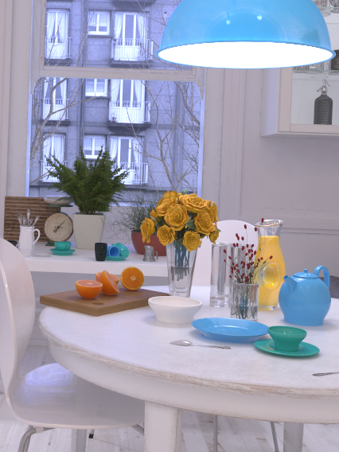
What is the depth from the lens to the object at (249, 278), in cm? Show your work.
Edge pixels: (245, 225), (255, 321)
True span across the view ~ 26.4 cm
Span in the image = sqrt((255 - 245)**2 + (321 - 225)**2) = 97 px
Focal length ~ 710 px
Distance from the camera = focal length * true span / span in the image = 710 * 26.4 / 97 = 193.2 cm
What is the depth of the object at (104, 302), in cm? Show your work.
Edge pixels: (39, 300), (167, 294)
True span across the view ~ 38.7 cm
Span in the image = sqrt((167 - 39)**2 + (300 - 294)**2) = 128 px
Distance from the camera = focal length * true span / span in the image = 710 * 38.7 / 128 = 214.7 cm
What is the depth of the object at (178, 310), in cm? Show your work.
Edge pixels: (147, 301), (201, 306)
True span across the view ~ 14.7 cm
Span in the image = sqrt((201 - 147)**2 + (306 - 301)**2) = 54 px
Distance from the camera = focal length * true span / span in the image = 710 * 14.7 / 54 = 193.3 cm
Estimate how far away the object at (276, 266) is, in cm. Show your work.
Edge pixels: (269, 219), (273, 309)
True span across the view ~ 27.0 cm
Span in the image = sqrt((273 - 269)**2 + (309 - 219)**2) = 90 px
Distance from the camera = focal length * true span / span in the image = 710 * 27.0 / 90 = 213.0 cm
